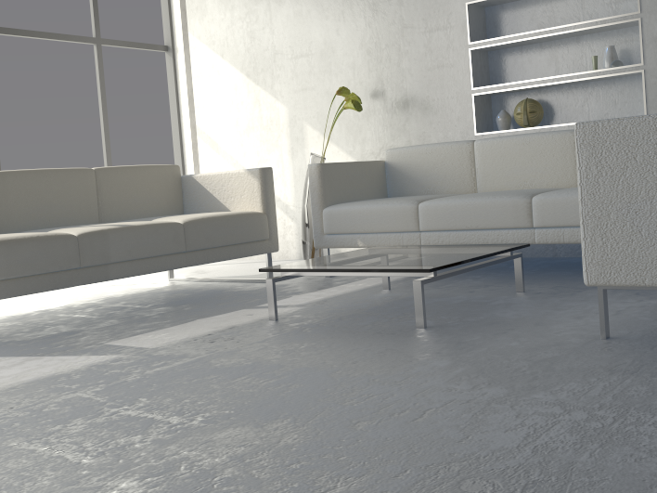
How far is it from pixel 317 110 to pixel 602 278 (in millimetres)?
3278

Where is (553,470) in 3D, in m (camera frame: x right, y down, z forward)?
(0.36, 0.36, 1.32)

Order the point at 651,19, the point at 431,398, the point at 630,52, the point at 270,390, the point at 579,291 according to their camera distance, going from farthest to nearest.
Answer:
the point at 630,52 → the point at 651,19 → the point at 579,291 → the point at 270,390 → the point at 431,398

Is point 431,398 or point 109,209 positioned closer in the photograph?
point 431,398

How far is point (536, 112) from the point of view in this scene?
442cm

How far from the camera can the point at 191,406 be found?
1902 mm

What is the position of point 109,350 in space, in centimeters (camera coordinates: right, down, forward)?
(-71, 34, 268)

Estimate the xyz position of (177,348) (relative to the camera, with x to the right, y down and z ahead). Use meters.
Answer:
(-0.48, 0.32, 2.62)

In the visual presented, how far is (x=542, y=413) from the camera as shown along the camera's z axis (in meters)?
1.63

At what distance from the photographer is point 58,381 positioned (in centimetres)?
228

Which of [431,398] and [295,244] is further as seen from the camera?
[295,244]

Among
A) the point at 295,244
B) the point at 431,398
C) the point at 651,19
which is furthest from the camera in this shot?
the point at 295,244

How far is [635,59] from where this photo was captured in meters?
4.20

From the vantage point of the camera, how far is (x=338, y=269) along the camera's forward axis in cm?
282

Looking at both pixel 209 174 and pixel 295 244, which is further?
pixel 295 244

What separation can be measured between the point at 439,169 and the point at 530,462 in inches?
126

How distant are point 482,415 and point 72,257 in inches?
83.1

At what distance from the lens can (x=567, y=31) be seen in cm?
418

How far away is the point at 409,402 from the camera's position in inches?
70.3

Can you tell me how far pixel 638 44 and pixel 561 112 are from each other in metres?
0.53

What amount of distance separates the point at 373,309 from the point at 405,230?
35.6 inches

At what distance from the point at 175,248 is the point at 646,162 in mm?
2216

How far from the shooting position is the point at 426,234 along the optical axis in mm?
3865
